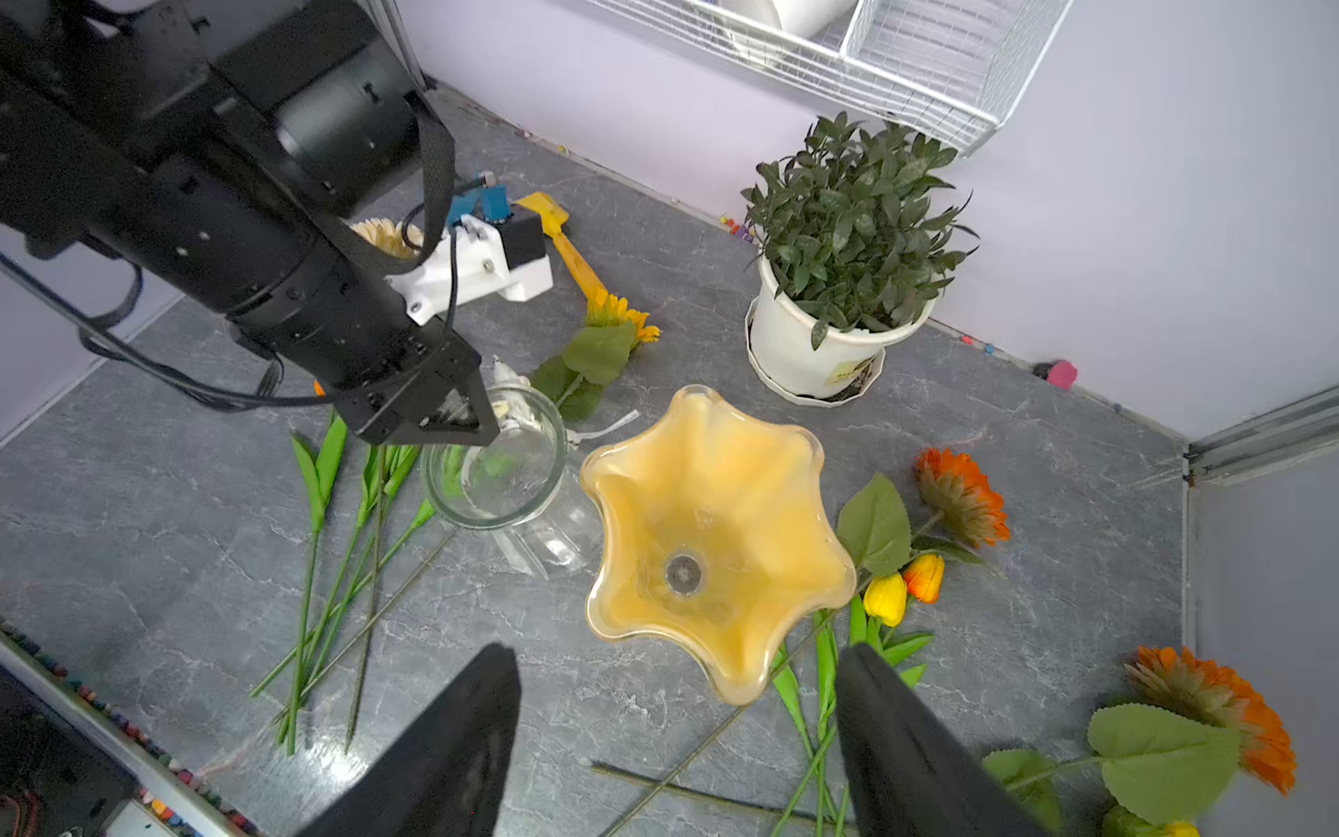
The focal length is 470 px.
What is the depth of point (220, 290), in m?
0.170
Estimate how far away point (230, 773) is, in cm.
36.7
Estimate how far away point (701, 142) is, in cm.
57.0
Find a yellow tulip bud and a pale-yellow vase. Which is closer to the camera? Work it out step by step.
Yellow tulip bud: at (886, 594), depth ≈ 43.0 cm
Pale-yellow vase: at (704, 480), depth ≈ 31.1 cm
Compare the depths: 31.1 < 43.0
Closer to the camera: pale-yellow vase
